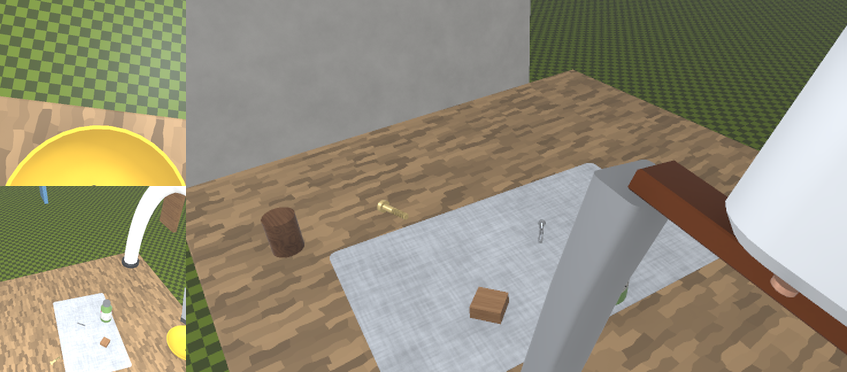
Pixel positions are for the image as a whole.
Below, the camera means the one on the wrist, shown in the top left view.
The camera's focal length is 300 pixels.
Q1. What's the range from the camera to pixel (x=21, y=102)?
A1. I'd estimate 28.3 cm.

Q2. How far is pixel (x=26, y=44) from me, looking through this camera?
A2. 101.2 cm from the camera.

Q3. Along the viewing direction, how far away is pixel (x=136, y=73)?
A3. The depth is 100.6 cm.

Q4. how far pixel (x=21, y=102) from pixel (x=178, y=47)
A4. 86.2 cm

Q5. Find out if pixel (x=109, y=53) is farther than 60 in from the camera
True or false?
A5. False.

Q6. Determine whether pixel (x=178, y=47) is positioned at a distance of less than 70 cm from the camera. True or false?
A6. False.

